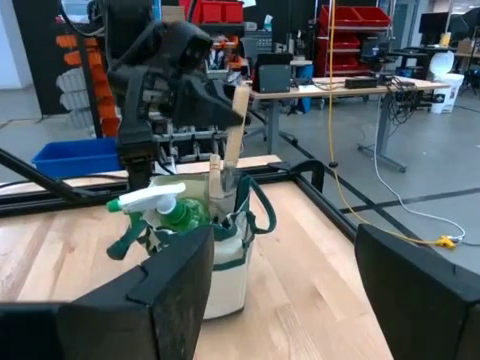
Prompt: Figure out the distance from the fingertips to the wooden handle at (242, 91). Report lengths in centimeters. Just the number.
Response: 28.4

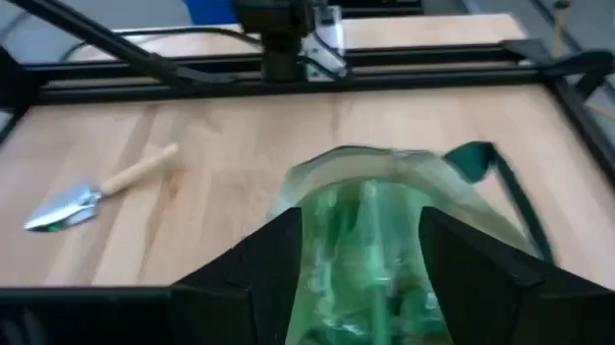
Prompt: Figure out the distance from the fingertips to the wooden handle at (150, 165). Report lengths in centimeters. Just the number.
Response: 33.8

